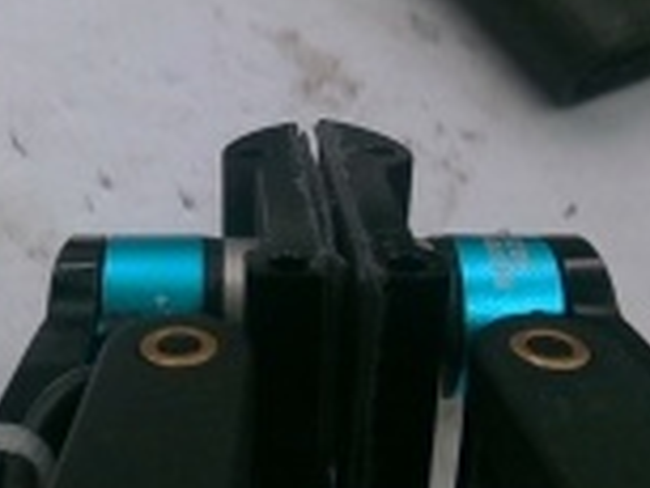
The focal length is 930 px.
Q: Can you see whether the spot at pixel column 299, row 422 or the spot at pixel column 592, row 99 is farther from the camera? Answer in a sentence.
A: It's the spot at pixel column 592, row 99.
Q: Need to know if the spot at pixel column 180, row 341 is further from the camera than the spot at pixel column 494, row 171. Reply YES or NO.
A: NO
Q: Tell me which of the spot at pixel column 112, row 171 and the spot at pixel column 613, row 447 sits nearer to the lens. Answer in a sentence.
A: It's the spot at pixel column 613, row 447.
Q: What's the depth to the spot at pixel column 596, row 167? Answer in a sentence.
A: I'd say 18.9 centimeters.
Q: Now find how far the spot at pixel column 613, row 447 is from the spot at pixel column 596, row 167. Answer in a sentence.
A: The distance is about 13.0 centimeters.
